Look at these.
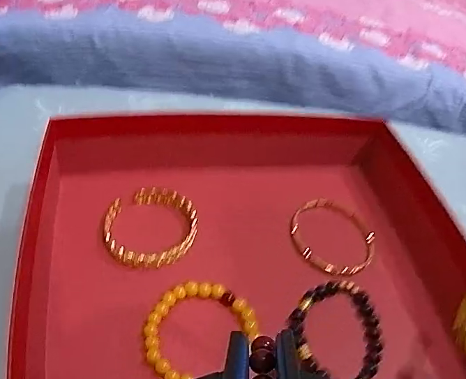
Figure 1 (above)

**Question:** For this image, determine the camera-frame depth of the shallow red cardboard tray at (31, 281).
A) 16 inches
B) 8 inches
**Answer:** B

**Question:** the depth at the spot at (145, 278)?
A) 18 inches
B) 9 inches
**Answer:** B

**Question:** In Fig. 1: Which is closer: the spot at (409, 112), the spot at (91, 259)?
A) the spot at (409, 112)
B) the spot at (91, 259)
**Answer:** B

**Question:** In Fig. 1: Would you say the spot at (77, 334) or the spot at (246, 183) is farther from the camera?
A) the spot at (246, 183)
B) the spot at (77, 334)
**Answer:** A

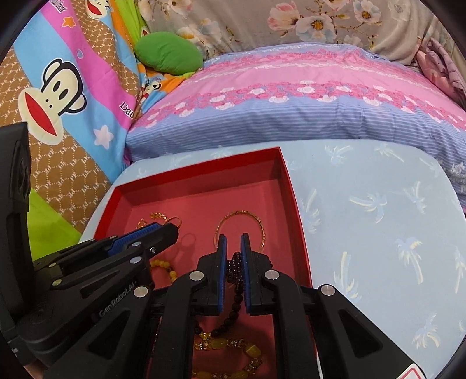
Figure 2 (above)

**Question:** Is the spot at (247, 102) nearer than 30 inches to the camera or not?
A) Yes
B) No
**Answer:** A

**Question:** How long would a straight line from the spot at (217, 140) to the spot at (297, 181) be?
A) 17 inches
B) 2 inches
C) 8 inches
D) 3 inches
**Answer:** C

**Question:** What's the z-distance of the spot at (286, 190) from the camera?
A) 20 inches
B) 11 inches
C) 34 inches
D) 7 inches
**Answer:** D

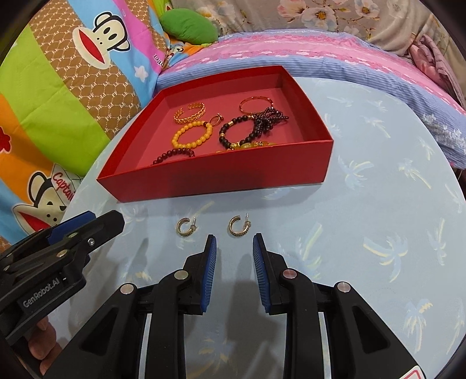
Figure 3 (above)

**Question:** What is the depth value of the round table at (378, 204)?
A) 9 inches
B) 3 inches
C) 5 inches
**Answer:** C

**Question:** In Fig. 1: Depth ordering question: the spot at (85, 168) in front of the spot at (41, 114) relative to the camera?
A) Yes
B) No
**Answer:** A

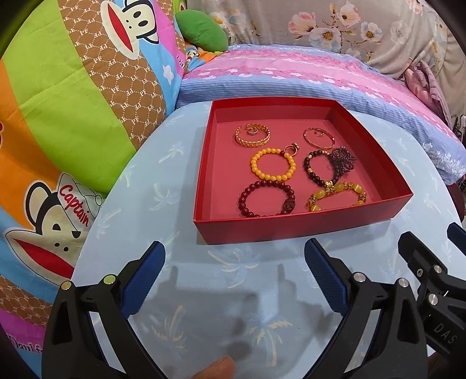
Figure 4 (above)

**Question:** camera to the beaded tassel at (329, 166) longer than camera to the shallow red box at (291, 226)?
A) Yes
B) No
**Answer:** A

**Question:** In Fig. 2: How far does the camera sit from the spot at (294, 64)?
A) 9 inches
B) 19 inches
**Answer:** B

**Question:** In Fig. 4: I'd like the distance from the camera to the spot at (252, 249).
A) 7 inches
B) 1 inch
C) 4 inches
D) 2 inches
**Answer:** A

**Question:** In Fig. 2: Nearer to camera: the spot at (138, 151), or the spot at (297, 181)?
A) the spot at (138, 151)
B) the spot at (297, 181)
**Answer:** B

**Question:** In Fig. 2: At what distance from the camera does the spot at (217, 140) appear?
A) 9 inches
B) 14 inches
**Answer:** B

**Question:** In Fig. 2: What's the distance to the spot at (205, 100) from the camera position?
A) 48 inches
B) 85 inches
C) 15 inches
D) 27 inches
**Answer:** C

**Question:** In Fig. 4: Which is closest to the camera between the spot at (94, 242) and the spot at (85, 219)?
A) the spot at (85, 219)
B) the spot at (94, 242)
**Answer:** B

